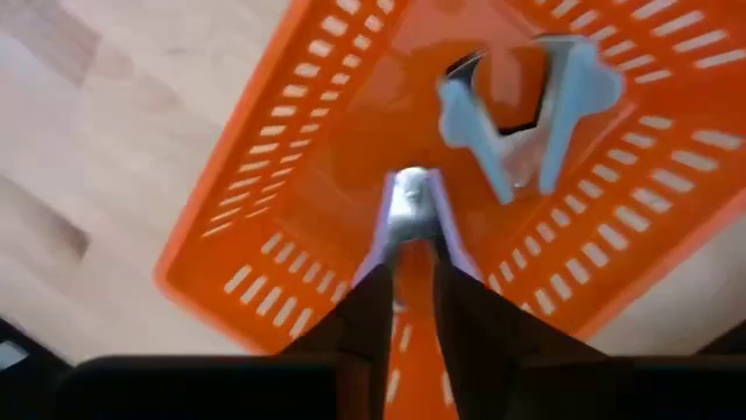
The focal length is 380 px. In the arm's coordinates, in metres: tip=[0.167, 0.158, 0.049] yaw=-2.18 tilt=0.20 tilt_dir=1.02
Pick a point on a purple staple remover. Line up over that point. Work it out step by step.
Purple staple remover: at (410, 210)
Where the gripper would land: (425, 207)
Offset right in the image ≈ -0.001 m
Offset up in the image ≈ 0.014 m
Image right, in the arm's axes = (cos(yaw), sin(yaw)) = (cos(-2.18), sin(-2.18)) = (-0.572, -0.820)
Image up, in the arm's axes = (-sin(yaw), cos(yaw)) = (0.820, -0.572)
Move = offset right × image right + offset up × image up = -0.001 × (-0.572, -0.820) + 0.014 × (0.820, -0.572) = (0.012, -0.007) m
Goal = tip + move = (0.167, 0.158) + (0.012, -0.007) = (0.179, 0.151) m
Distance to move = √(0.012² + (-0.007)²) = 0.014 m
Already lined up (within 0.02 m)? 0.014 < 0.02, so yes
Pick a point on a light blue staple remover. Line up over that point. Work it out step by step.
Light blue staple remover: at (564, 118)
Where the gripper would land: (425, 207)
Offset right in the image ≈ 0.046 m
Offset up in the image ≈ 0.041 m
Image right, in the arm's axes = (cos(yaw), sin(yaw)) = (cos(-2.18), sin(-2.18)) = (-0.572, -0.820)
Image up, in the arm's axes = (-sin(yaw), cos(yaw)) = (0.820, -0.572)
Move = offset right × image right + offset up × image up = 0.046 × (-0.572, -0.820) + 0.041 × (0.820, -0.572) = (0.007, -0.061) m
Goal = tip + move = (0.167, 0.158) + (0.007, -0.061) = (0.174, 0.097) m
Distance to move = √(0.007² + (-0.061)²) = 0.061 m
Already lined up (within 0.02 m)? 0.061 ≥ 0.02, so no
